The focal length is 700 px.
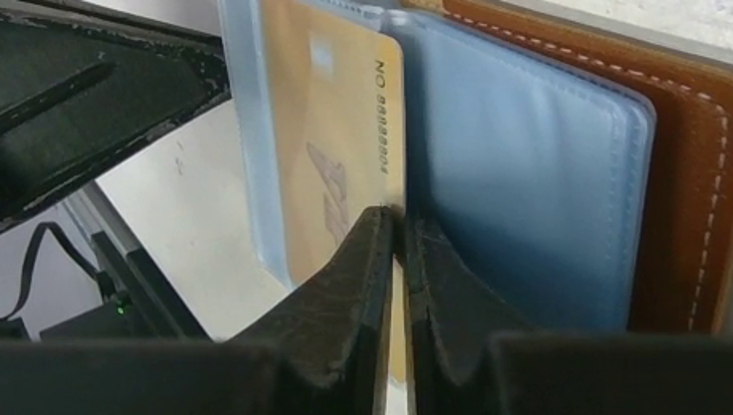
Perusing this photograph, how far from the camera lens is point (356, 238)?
0.124m

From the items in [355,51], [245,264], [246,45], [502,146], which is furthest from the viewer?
[245,264]

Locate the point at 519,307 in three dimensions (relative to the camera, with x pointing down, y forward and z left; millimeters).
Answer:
(18, 128, -28)

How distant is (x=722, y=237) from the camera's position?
0.302 ft

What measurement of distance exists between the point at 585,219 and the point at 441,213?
3.8cm

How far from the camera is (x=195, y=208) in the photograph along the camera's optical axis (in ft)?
1.054

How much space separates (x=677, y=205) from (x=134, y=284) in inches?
17.96

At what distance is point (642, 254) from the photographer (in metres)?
0.105

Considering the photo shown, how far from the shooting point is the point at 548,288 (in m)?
0.119

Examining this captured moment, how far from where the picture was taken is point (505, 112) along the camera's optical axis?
0.114 metres

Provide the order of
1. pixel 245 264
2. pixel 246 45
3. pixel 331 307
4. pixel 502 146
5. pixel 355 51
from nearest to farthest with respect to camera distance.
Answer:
pixel 331 307 < pixel 502 146 < pixel 355 51 < pixel 246 45 < pixel 245 264

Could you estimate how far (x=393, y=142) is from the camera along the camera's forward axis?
0.141m

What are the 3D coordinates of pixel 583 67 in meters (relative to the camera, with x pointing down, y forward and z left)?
(-0.021, 0.102, -0.033)

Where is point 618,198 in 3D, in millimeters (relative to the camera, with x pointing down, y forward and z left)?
(-1, 98, -37)

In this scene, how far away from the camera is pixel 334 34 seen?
0.481ft

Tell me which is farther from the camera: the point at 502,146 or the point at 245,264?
the point at 245,264

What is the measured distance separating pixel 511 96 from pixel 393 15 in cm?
3.4

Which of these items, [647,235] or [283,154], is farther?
[283,154]

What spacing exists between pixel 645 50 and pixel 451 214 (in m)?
0.054

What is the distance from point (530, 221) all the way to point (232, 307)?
0.763 feet

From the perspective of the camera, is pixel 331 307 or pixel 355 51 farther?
pixel 355 51

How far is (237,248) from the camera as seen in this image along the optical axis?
29.1 centimetres

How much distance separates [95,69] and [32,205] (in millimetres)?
41
